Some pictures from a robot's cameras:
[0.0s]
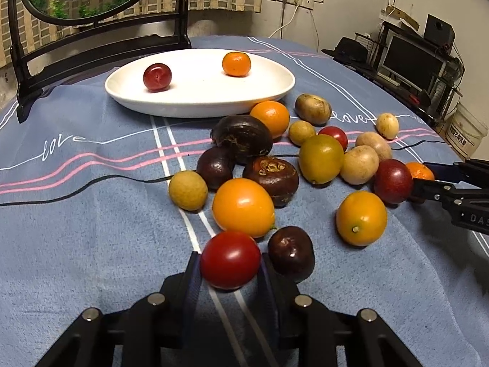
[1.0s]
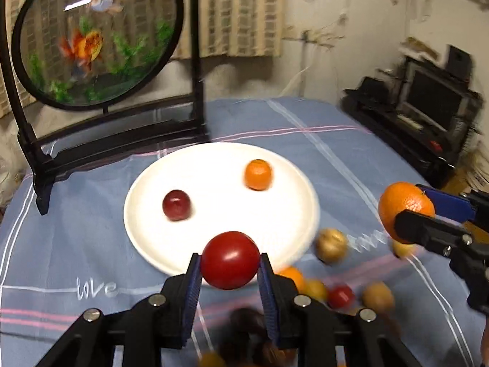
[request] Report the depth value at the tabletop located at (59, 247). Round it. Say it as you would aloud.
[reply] Twenty-five centimetres
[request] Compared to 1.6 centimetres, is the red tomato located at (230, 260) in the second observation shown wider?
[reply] Yes
